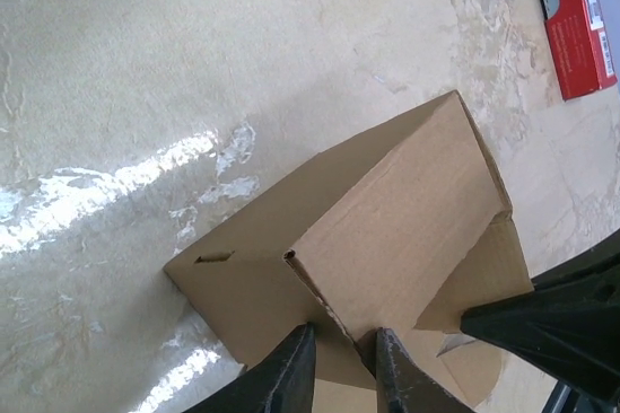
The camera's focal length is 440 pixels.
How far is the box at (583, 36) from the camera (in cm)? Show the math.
Real span ≈ 5.6 cm
Edge pixels: (550, 44), (606, 31)
Apparent span = √((606 - 550)² + (44 - 31)²) = 57 px
Distance = focal length · real span / apparent span = 440 · 5.6 / 57 = 43.2 cm
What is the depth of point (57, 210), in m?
0.17
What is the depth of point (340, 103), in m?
0.27
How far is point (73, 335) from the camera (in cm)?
17.3
